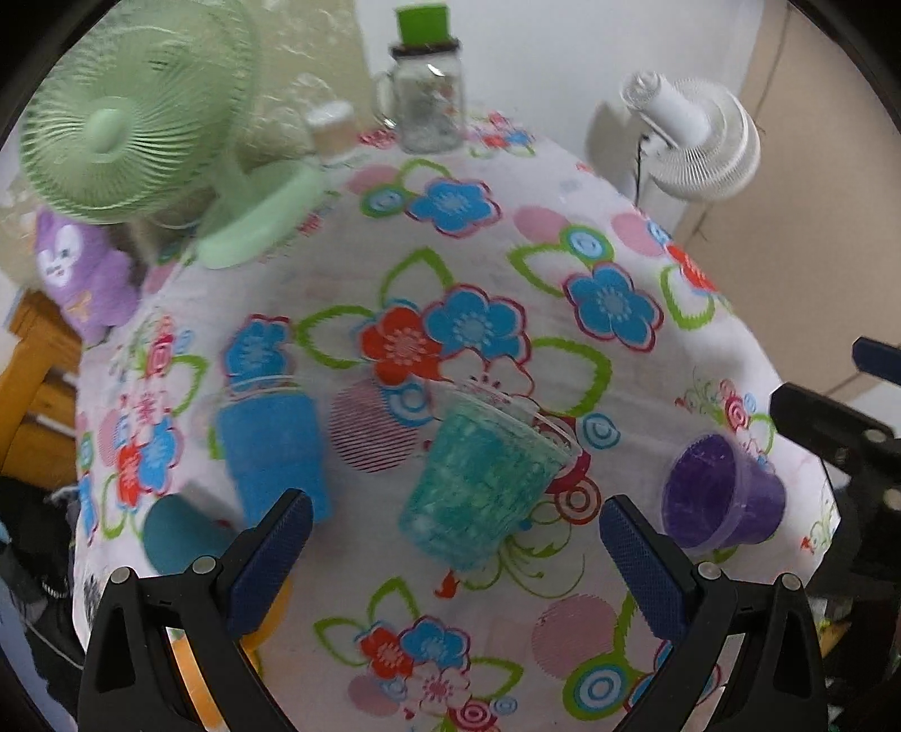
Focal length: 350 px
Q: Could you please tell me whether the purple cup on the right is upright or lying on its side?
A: Lying on its side
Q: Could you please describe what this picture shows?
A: A two-fingered gripper is held above a table with a flowered cloth, on which there are several colourful cups, a green fan, a glass jar with a green object on top and a purple plush toy.
Q: Please identify which of the blue cup near <270, 444> and the flowered tablecloth near <450, 237> is nearest the camera.
A: The blue cup
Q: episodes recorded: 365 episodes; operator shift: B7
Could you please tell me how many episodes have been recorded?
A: 365 episodes
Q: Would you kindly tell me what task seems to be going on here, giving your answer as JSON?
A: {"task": "handling colourful cups on a table with a gripper"}
Q: I'm wondering whether the teal cup near <484, 479> is less wide than 6 inches. Return a boolean.
A: True
